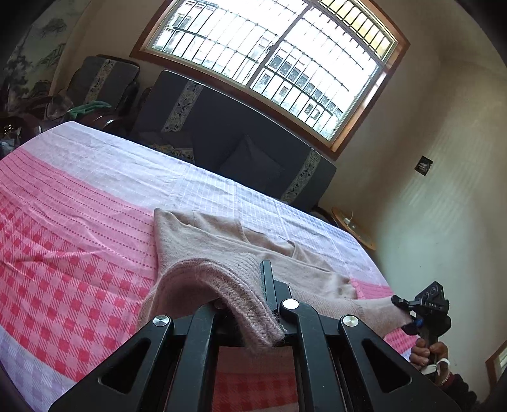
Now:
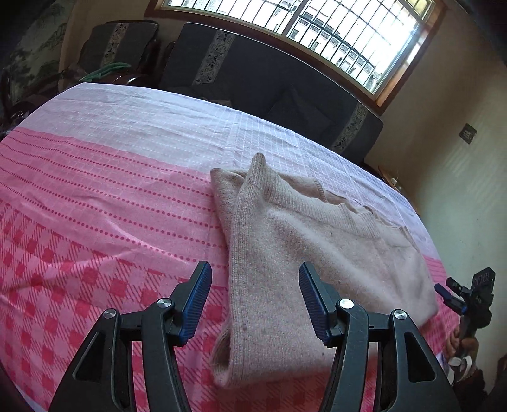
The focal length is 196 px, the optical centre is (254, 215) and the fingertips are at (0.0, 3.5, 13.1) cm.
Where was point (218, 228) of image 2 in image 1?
[154, 246]
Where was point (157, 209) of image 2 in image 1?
[118, 230]
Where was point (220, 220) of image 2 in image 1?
[155, 240]
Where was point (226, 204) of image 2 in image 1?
[159, 230]
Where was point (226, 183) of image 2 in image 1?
[162, 217]
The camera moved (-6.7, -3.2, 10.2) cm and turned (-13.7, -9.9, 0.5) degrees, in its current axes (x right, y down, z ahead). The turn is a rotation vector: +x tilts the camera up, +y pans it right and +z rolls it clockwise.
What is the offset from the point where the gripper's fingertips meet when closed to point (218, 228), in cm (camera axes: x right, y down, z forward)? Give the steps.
Same point in image 1: (154, 246)
Lens distortion: too large to triangulate
Depth by eye ≈ 19.0 cm
Right of the camera = (x − centre x) × depth / focal length = (218 − 254) × 19.0 / 196 = -3.5 cm
Down from the camera = (y − centre y) × depth / focal length = (228 − 215) × 19.0 / 196 = 1.3 cm
Offset = (right, down, depth) − fingertips = (-3.5, 1.3, 19.0) − (0.0, 3.5, 13.1) = (-3.5, -2.2, 5.9) cm
Would closing now pinch that exact spot? no
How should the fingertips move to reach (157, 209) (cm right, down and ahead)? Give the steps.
Same point in image 1: (118, 230)
Lens distortion: too large to triangulate
Depth by eye ≈ 17.2 cm
Right of the camera ≈ -9.4 cm
Down from the camera ≈ -0.6 cm
Offset = (right, down, depth) − fingertips = (-9.4, -0.6, 17.2) − (0.0, 3.5, 13.1) = (-9.4, -4.1, 4.1) cm
Would closing now pinch that exact spot? no
